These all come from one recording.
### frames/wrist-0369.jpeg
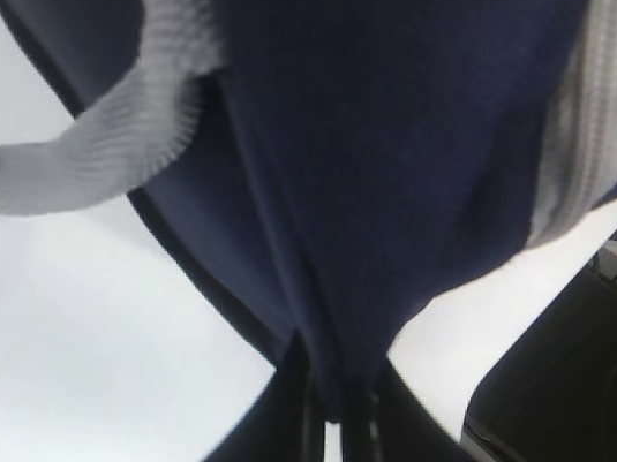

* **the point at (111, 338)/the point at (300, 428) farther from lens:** The point at (111, 338)
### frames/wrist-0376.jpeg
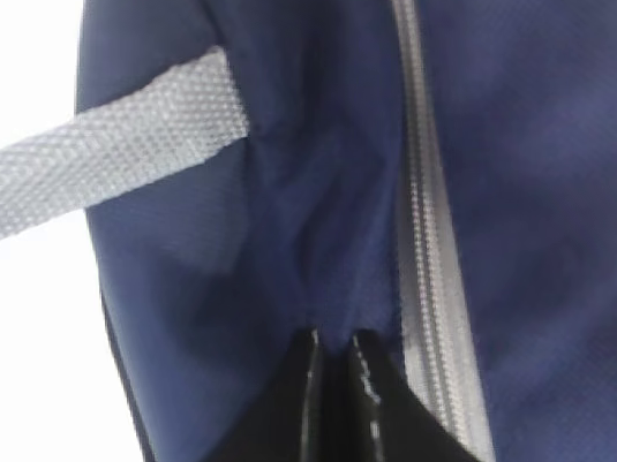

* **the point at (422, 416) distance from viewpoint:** 8.4 cm
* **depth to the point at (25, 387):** 25.0 cm
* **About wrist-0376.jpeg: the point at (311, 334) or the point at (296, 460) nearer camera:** The point at (296, 460)
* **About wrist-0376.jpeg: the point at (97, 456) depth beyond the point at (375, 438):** 17.7 cm
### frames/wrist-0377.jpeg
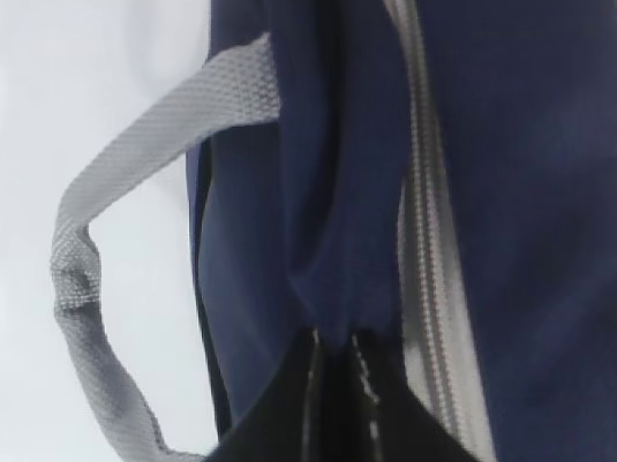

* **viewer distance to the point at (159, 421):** 28.7 cm
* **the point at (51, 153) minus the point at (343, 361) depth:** 18.0 cm
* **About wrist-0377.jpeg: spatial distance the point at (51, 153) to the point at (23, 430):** 13.7 cm
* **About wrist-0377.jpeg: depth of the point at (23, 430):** 28.8 cm
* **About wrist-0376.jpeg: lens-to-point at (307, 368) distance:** 9.8 cm
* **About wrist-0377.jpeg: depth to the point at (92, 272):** 28.0 cm
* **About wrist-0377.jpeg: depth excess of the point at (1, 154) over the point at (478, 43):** 13.1 cm
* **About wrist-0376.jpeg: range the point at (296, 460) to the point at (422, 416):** 2.1 cm
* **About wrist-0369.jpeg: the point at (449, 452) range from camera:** 7.4 cm
